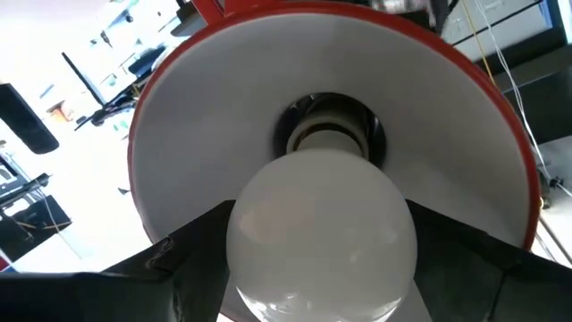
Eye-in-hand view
Tell me if the socket at pixel (328, 118) is beyond 3 in from the camera.
=> yes
Tell me if the lightbulb at pixel (322, 234) is beyond 1 in from the camera.
=> yes
Tell me if pixel (399, 123) is beyond 2 in from the camera.
=> yes
Tell me if pixel (261, 17) is beyond 6 in from the camera.
=> no
Tell me if pixel (353, 40) is beyond 4.5 in from the camera.
=> no
Tell me if pixel (190, 14) is beyond 30 in from the camera.
=> yes
